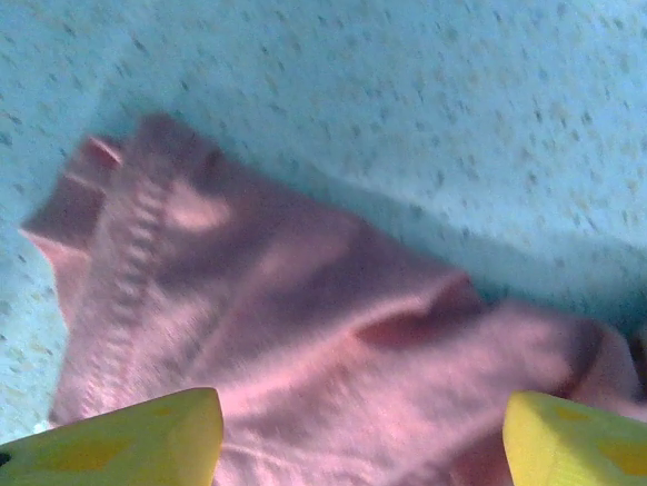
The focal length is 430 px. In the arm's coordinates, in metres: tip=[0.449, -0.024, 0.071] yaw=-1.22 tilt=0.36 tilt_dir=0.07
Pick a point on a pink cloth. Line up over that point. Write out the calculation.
Pink cloth: at (364, 372)
Going straight down, the gripper lands at: (350, 359)
Error right in the picture ≈ 0.004 m
Error up in the picture ≈ -0.004 m
Picture right, in the arm's axes = (cos(yaw), sin(yaw)) = (cos(-1.22), sin(-1.22)) = (0.344, -0.939)
Picture up, in the arm's axes = (-sin(yaw), cos(yaw)) = (0.939, 0.344)
Move = error right * picture right + error up * picture up = 0.004 * (0.344, -0.939) + (-0.004) * (0.939, 0.344) = (-0.002, -0.005) m
New position = tip + move = (0.449, -0.024) + (-0.002, -0.005) = (0.447, -0.029) m
Length of the move = sqrt((-0.002)^2 + (-0.005)^2) = 0.005 m
Lined up before moving (within 0.02 m)? 0.005 < 0.02, so yes
